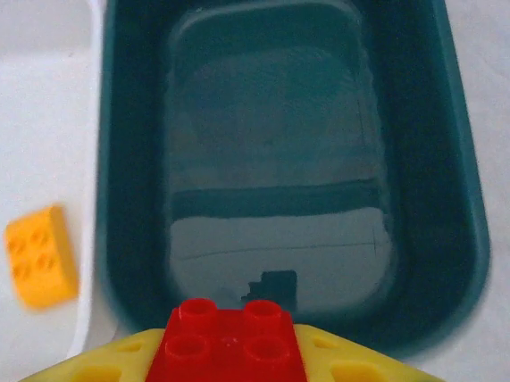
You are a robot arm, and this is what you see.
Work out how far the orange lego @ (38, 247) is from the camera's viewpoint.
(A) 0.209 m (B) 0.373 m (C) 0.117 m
(A)
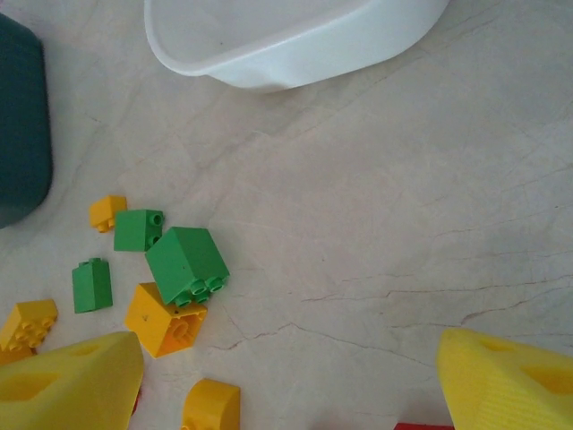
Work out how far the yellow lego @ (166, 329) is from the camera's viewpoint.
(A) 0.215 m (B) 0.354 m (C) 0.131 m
(A)
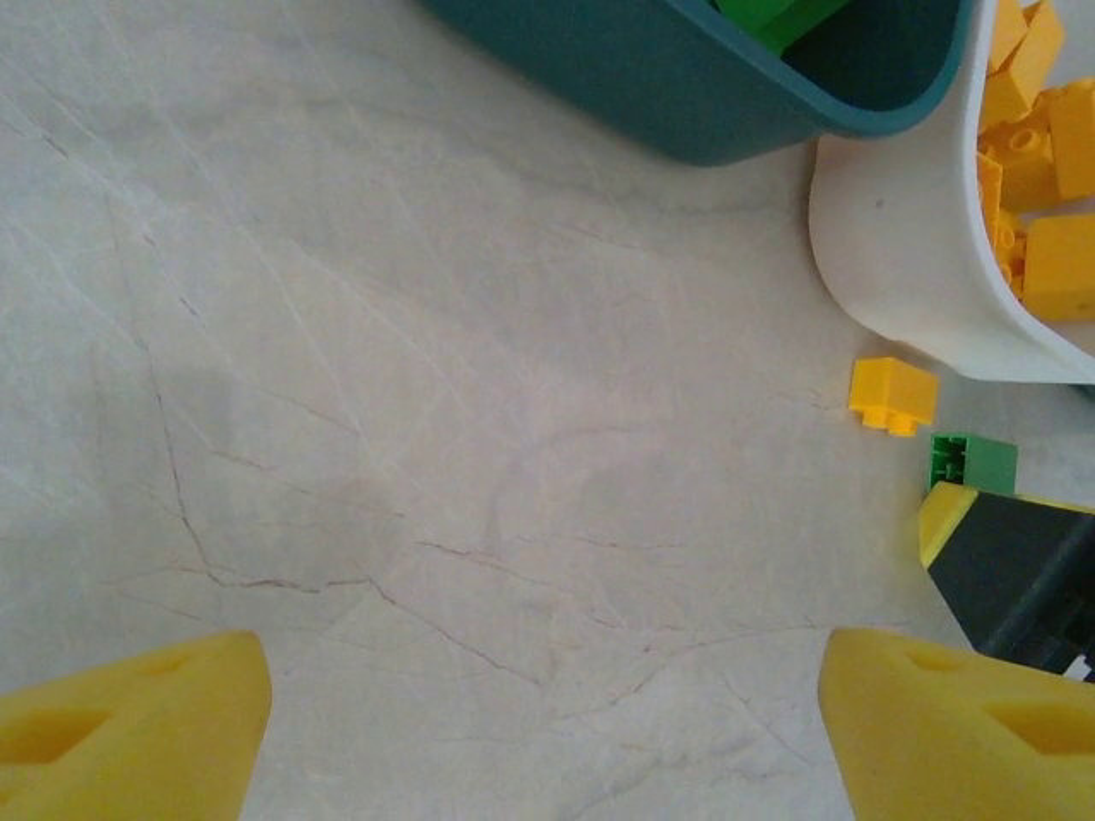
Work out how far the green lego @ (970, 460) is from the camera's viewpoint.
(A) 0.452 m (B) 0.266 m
(B)
